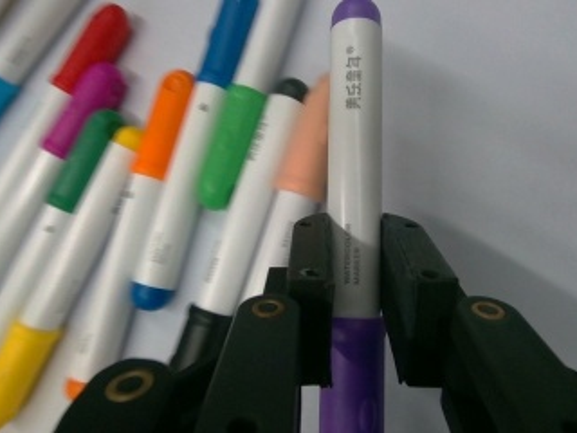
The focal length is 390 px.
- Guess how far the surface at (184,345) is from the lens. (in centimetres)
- Looks like 12.1 cm.
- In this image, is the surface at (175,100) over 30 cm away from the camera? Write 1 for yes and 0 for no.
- 0
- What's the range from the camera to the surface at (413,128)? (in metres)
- Looks like 0.139 m.
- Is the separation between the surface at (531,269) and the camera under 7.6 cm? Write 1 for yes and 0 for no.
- 0
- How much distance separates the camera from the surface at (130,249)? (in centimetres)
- Its depth is about 16.0 cm.
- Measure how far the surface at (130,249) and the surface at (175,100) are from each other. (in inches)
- Roughly 2.5 in in a straight line.
